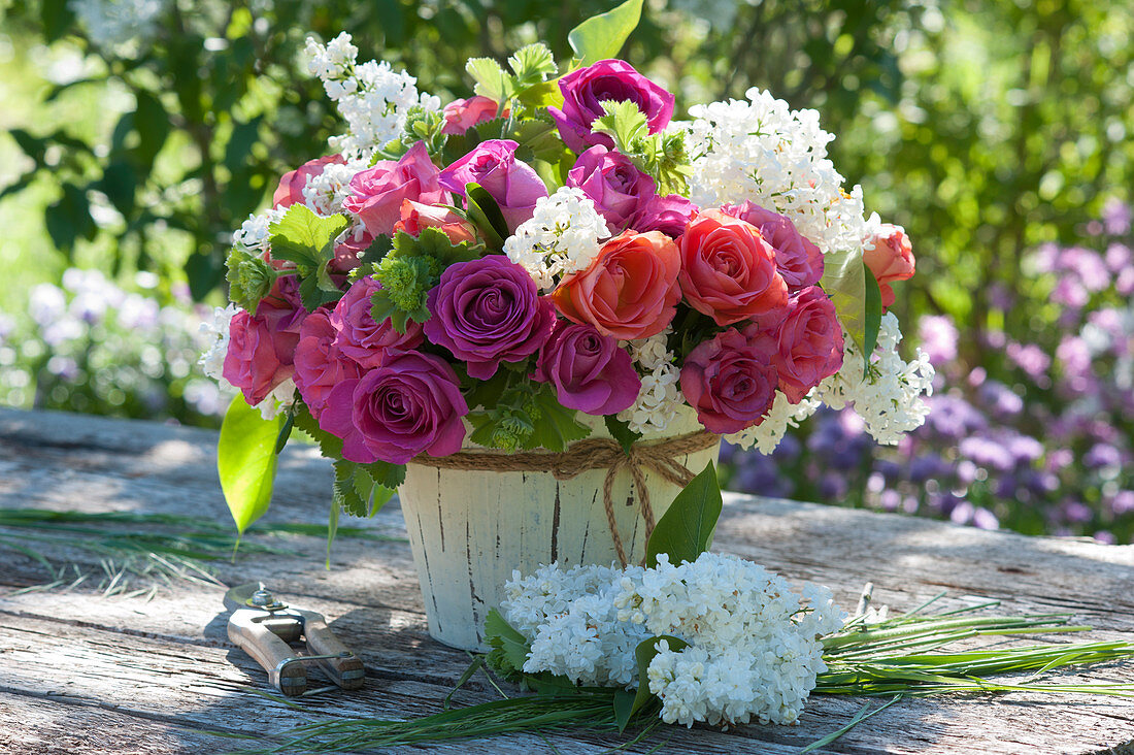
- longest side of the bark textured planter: 0.190 m
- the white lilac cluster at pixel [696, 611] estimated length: 0.168 m
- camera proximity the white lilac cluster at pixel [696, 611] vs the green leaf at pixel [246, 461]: The white lilac cluster
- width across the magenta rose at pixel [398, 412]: 0.078 m
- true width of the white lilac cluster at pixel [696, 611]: 0.089 m
